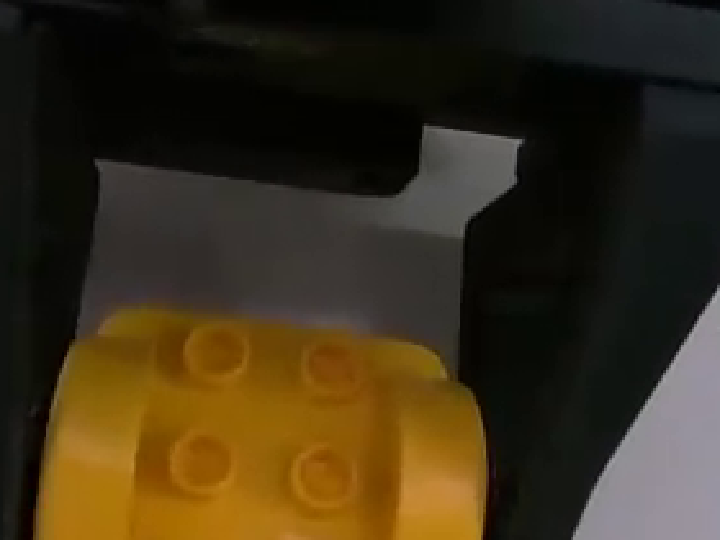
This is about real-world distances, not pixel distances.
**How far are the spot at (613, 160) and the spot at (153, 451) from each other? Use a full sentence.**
Going straight from the spot at (613, 160) to the spot at (153, 451) covers 2.4 inches.

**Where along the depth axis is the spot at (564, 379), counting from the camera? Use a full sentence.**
Relative to the camera, the spot at (564, 379) sits at a depth of 4.6 inches.

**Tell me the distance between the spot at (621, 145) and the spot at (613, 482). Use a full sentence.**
The actual distance between the spot at (621, 145) and the spot at (613, 482) is close to 2.9 inches.

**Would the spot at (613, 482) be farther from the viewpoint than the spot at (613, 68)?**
Yes.

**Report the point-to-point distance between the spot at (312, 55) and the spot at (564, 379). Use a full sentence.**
Between the spot at (312, 55) and the spot at (564, 379), the distance is 1.8 inches.

